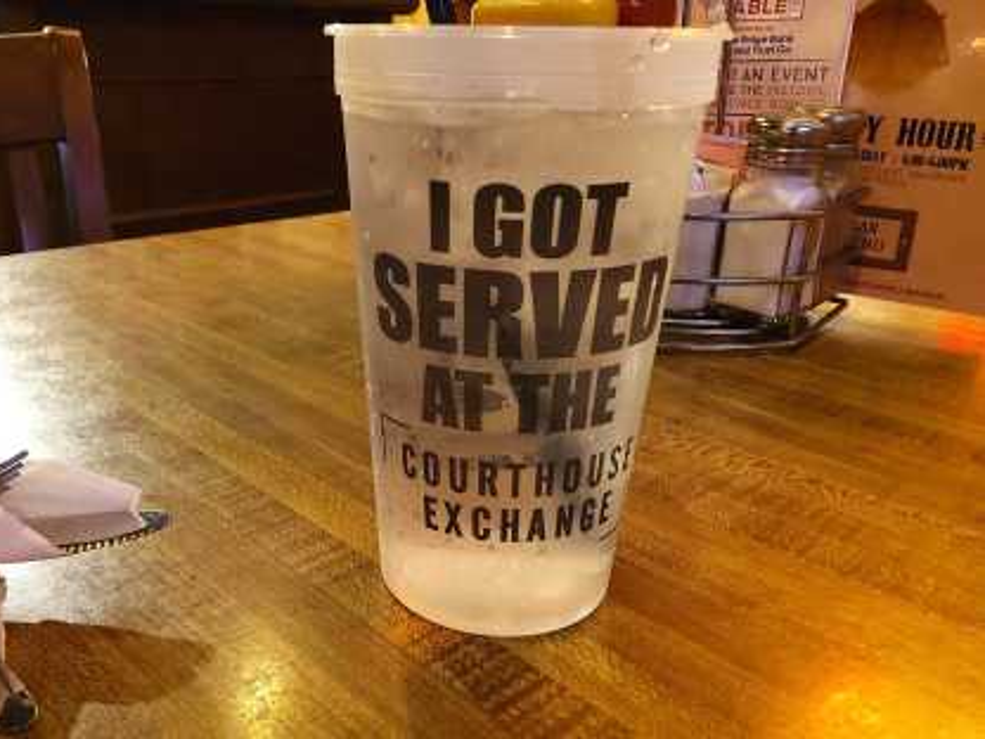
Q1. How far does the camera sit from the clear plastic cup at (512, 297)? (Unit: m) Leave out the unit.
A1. 0.327

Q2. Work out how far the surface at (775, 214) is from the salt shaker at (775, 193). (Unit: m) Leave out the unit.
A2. 0.018

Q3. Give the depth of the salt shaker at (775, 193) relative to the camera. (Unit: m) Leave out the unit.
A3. 0.560

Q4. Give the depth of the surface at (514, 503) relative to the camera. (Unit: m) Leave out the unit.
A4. 0.342

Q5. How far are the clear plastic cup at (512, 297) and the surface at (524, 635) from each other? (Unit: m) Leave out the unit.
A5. 0.097

